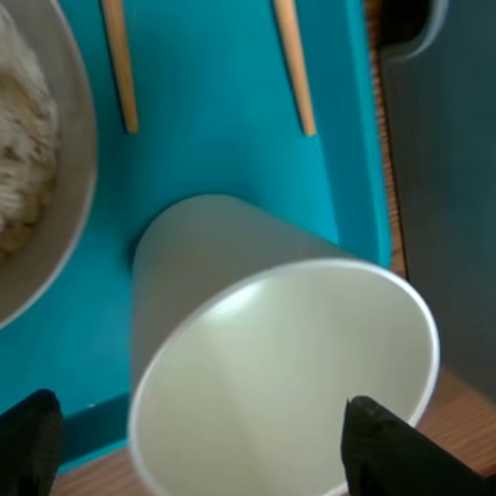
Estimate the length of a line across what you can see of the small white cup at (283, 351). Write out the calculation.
Actual size ≈ 7.5 cm
Edges: (130, 347), (439, 357)
Apparent size = √((439 - 130)² + (357 - 347)²) = 309 px
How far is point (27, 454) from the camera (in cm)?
7.8
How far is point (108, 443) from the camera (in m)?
0.19
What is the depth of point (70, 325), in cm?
17.9
